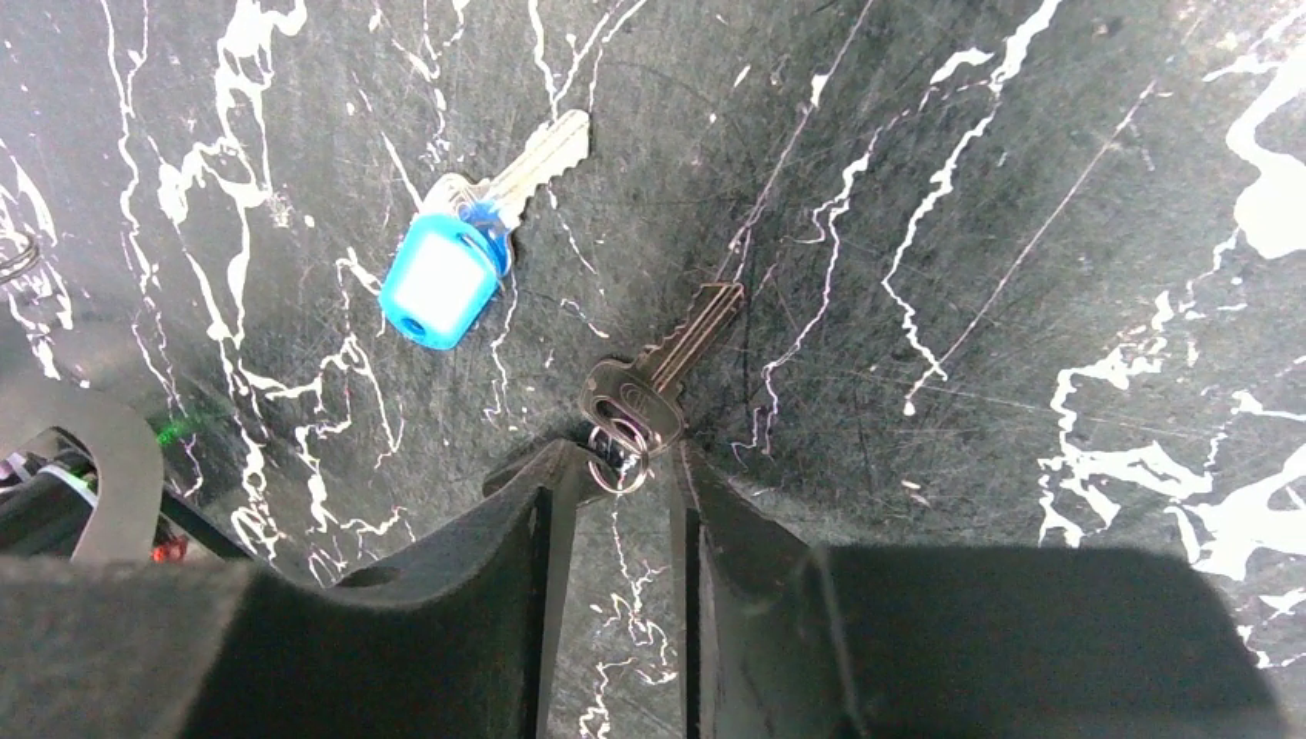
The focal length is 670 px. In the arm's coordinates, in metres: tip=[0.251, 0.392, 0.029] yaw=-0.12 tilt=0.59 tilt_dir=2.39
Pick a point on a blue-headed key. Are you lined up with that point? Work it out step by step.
Blue-headed key: pixel (450, 265)
Going straight down, the gripper lands at: (629, 444)
Gap right in the image: about -0.040 m
Gap up in the image: about 0.038 m
Image right, in the arm's axes = (cos(yaw), sin(yaw)) = (cos(-0.12), sin(-0.12)) = (0.993, -0.120)
Image up, in the arm's axes = (-sin(yaw), cos(yaw)) = (0.120, 0.993)
Move = gap right * image right + gap up * image up = -0.040 * (0.993, -0.120) + 0.038 * (0.120, 0.993) = (-0.035, 0.043) m
Target = tip + move = (0.251, 0.392) + (-0.035, 0.043) = (0.216, 0.435) m
Distance to move = sqrt((-0.035)^2 + 0.043^2) = 0.055 m
Lined up (within 0.02 m)? 0.055 >= 0.02, so no
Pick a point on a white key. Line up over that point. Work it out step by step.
White key: pixel (555, 150)
Going straight down, the gripper lands at: (629, 444)
Gap right in the image: about -0.016 m
Gap up in the image: about 0.064 m
Image right, in the arm's axes = (cos(yaw), sin(yaw)) = (cos(-0.12), sin(-0.12)) = (0.993, -0.120)
Image up, in the arm's axes = (-sin(yaw), cos(yaw)) = (0.120, 0.993)
Move = gap right * image right + gap up * image up = -0.016 * (0.993, -0.120) + 0.064 * (0.120, 0.993) = (-0.008, 0.065) m
Target = tip + move = (0.251, 0.392) + (-0.008, 0.065) = (0.243, 0.457) m
Distance to move = sqrt((-0.008)^2 + 0.065^2) = 0.065 m
Lined up already (within 0.02 m)? 0.065 >= 0.02, so no
